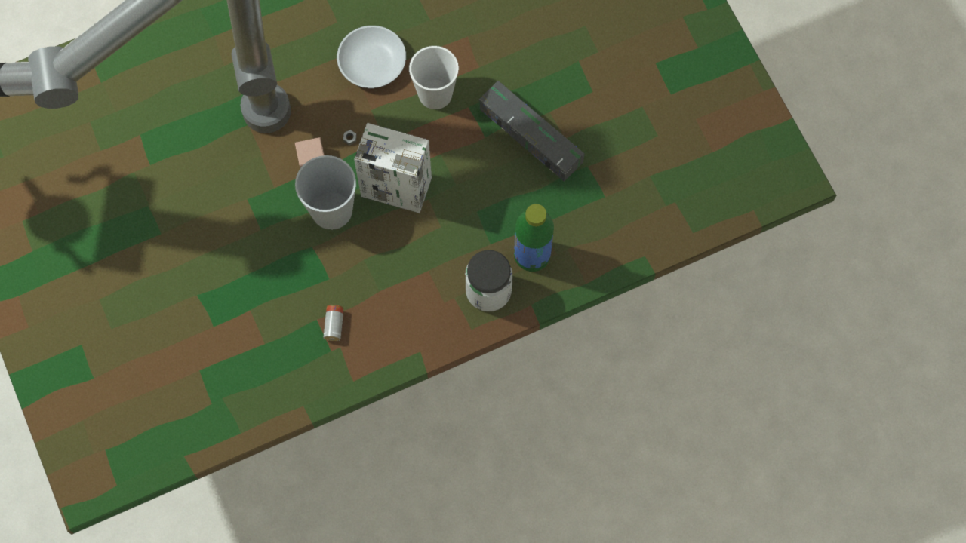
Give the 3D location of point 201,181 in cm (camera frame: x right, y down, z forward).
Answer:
(-44.4, -14.2, 257.1)

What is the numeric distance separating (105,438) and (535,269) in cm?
69.7

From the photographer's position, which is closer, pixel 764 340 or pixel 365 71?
pixel 365 71

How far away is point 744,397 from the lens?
3274mm

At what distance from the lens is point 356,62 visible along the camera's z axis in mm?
2633

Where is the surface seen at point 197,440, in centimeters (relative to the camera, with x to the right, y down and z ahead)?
(-42.7, 25.2, 243.7)

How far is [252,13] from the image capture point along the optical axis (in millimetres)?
2261

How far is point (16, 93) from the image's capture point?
2.201m

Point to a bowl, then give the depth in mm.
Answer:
(371,56), 2637 mm

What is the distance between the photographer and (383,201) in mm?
2555

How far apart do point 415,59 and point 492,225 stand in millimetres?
286

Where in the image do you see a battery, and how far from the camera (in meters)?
[333,323], 2.469 meters

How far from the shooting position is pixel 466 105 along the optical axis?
2.614 metres

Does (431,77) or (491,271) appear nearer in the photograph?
(491,271)

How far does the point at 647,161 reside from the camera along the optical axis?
258.4 cm

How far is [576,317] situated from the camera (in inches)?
131.03

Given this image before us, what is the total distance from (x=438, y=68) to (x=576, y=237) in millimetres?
350

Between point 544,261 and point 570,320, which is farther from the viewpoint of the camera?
point 570,320

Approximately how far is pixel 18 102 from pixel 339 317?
64.3 centimetres
